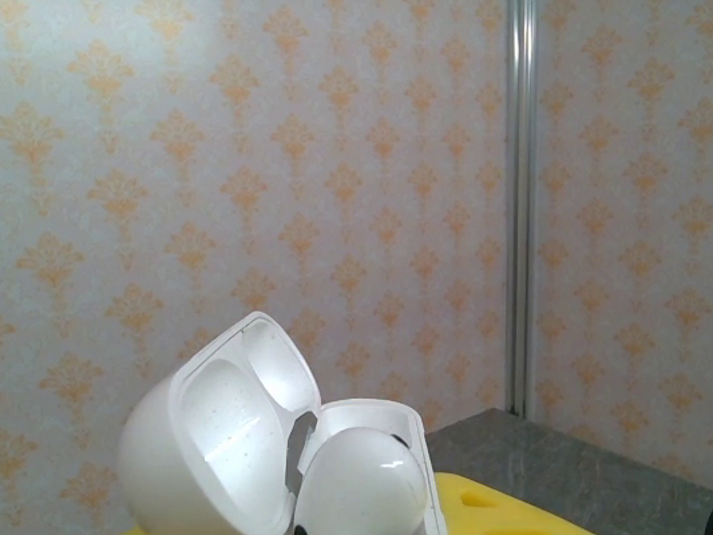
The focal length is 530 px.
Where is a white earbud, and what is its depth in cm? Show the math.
Pixel: (363, 494)
Endpoints: (300, 489), (416, 528)
Size in the image = √((416 - 300)² + (528 - 489)²) = 122 px
Actual size ≈ 1.6 cm
Distance = focal length · actual size / size in the image = 530 · 1.6 / 122 = 7.0 cm
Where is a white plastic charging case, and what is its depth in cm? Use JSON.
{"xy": [212, 451], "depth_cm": 6.2}
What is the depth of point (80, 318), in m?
0.547
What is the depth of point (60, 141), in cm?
51.3
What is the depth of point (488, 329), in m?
0.921
